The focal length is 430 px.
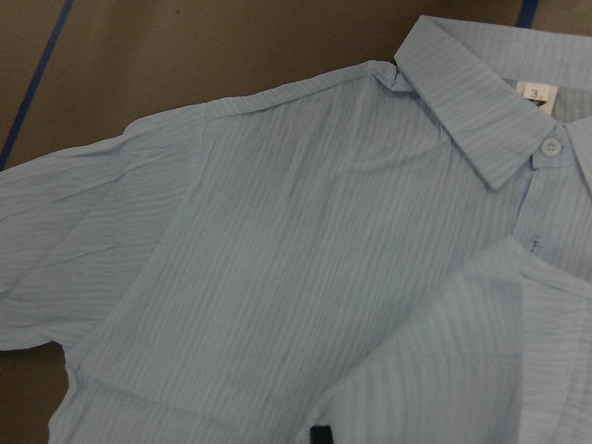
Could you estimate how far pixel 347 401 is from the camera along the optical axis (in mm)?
207

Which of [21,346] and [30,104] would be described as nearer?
[21,346]

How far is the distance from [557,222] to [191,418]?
0.914ft

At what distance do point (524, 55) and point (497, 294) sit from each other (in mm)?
173

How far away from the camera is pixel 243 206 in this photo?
1.064 feet

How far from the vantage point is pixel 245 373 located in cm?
29.3

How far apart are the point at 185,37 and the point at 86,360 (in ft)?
0.91

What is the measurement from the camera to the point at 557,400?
0.23m

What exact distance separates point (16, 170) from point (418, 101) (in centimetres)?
34.9

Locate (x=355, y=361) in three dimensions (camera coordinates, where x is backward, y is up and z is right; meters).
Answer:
(-0.283, -0.093, 0.039)

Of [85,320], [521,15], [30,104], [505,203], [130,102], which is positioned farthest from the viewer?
[30,104]

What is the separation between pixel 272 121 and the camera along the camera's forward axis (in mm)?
334

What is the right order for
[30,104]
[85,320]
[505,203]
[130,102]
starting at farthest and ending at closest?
1. [30,104]
2. [130,102]
3. [85,320]
4. [505,203]

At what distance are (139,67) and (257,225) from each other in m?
0.18

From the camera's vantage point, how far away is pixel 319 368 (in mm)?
285

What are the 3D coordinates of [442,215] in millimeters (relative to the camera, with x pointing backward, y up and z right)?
(-291, 3, 99)

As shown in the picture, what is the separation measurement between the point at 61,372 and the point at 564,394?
13.64 inches

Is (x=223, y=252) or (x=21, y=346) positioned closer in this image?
(x=223, y=252)

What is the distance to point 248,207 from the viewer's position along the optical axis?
1.060 ft

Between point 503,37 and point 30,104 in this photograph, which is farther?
point 30,104

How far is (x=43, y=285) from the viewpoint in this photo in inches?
13.86

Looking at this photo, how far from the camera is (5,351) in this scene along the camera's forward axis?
1.144 ft

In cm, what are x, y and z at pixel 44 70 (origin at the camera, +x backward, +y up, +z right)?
(-40.0, 14.1, -23.6)
